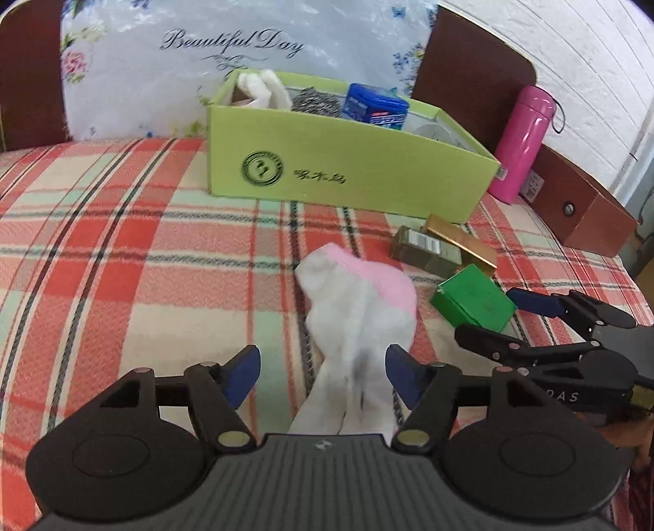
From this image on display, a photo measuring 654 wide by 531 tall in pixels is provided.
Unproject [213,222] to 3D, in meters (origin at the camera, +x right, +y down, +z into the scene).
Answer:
(-0.089, -0.044, 0.234)

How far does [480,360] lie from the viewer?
20.5 cm

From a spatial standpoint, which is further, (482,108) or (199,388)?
(482,108)

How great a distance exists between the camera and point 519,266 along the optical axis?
308mm

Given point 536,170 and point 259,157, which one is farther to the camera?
point 536,170

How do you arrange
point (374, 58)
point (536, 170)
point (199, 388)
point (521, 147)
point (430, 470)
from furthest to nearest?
1. point (536, 170)
2. point (521, 147)
3. point (374, 58)
4. point (199, 388)
5. point (430, 470)

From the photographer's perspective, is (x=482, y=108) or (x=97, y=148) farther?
(x=482, y=108)

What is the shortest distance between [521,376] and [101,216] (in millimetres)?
302

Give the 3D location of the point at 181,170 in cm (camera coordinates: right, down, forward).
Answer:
(-14.5, -10.9, 27.5)

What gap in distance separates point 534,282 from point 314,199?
0.27 m

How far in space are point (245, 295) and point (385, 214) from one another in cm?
17.1

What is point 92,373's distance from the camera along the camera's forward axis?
13.2cm

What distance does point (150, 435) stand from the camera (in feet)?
0.18

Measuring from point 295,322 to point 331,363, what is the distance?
1.57 inches

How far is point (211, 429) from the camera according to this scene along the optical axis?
6.3 cm

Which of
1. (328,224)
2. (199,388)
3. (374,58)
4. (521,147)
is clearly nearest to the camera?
(199,388)

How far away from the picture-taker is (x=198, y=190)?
10.13 inches

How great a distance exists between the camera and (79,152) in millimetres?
272

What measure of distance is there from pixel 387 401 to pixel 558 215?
0.45 metres

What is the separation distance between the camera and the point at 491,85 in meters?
0.34

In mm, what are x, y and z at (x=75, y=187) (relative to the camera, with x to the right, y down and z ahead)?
(-255, -92, 226)

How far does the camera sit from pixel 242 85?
0.28 meters

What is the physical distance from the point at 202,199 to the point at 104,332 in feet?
0.48
